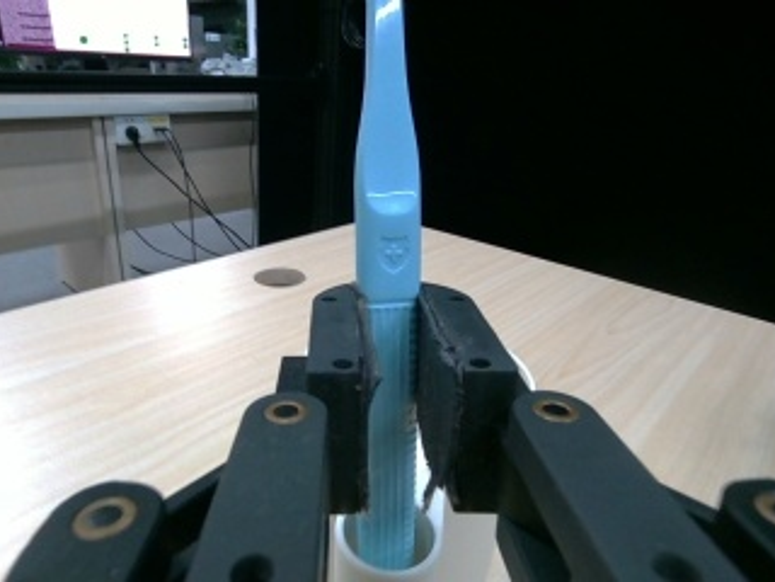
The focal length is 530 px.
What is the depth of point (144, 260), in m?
1.572
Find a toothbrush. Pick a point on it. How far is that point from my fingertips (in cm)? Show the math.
Where the fingertips would meet: pixel (391, 326), depth: about 11.4 cm
Toothbrush: pixel (386, 180), depth: about 9.5 cm
Ahead = object depth - fingertip depth = 9.5 - 11.4 = -1.9 cm
Right of the fingertips: about -0.2 cm
Down from the fingertips: about -2.7 cm
Straight-line distance = sqrt(ahead^2 + right^2 + down^2) = sqrt((-1.9)^2 + (-0.2)^2 + (-2.7)^2) = 3.3 cm
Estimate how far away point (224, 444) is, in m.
0.275
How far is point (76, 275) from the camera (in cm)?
142.9
